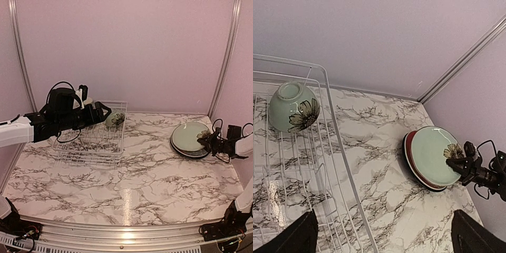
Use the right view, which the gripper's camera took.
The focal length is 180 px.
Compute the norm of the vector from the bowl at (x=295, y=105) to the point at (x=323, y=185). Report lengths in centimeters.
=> 17.2
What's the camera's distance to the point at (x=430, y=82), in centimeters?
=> 77.8
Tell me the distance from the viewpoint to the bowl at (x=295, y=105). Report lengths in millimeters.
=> 313
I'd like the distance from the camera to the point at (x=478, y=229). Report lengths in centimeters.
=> 6.4
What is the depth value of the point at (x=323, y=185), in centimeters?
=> 34.8
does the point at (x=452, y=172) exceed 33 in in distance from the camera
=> No
